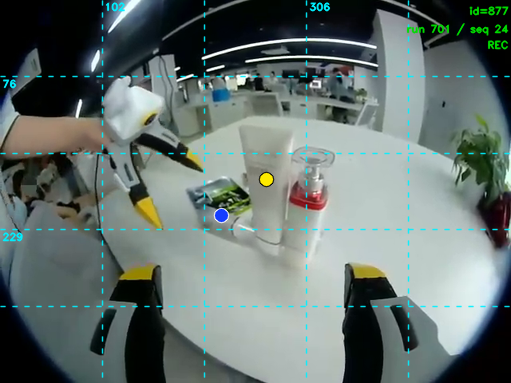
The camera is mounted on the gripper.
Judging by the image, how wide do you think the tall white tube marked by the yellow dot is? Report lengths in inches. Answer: 1.8
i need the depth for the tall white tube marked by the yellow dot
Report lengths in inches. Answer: 7.0
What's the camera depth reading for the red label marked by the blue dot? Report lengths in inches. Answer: 11.5
